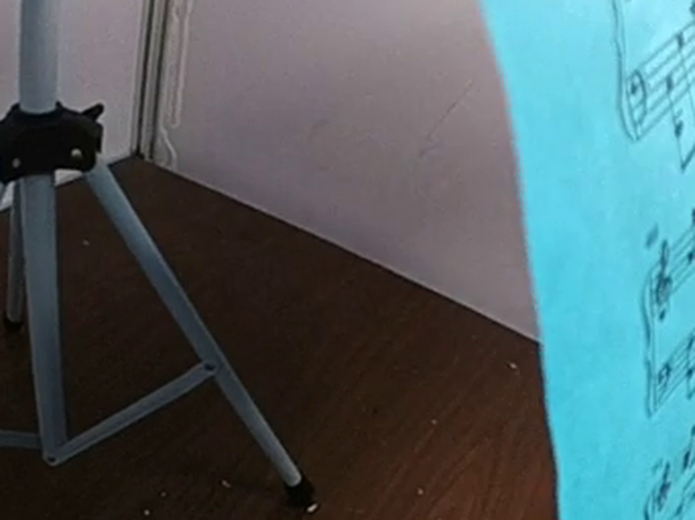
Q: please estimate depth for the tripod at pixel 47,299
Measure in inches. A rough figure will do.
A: Maybe 14 in.
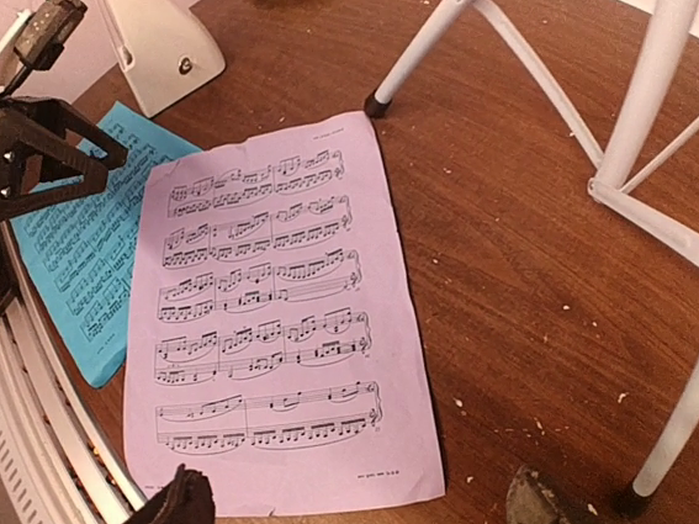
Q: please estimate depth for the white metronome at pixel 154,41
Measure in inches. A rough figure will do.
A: Maybe 14 in.
